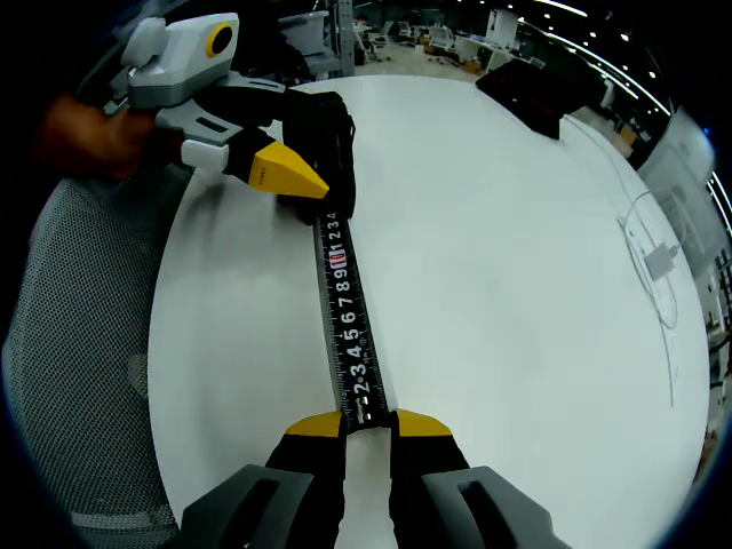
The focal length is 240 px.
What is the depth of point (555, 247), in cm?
16.9
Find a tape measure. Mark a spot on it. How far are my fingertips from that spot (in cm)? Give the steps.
Where the fingertips would meet: pixel (376, 399), depth ≈ 12.5 cm
Tape measure: pixel (351, 351), depth ≈ 12.1 cm
Ahead = object depth − fingertip depth = 12.1 − 12.5 = -0.4 cm
Right of the fingertips ≈ -1.3 cm
Down from the fingertips ≈ -3.0 cm
Distance = √(ahead² + right² + down²) = √((-0.4)² + (-1.3)² + (-3.0)²) = 3.3 cm
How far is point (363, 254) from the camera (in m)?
0.17
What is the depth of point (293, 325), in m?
0.15
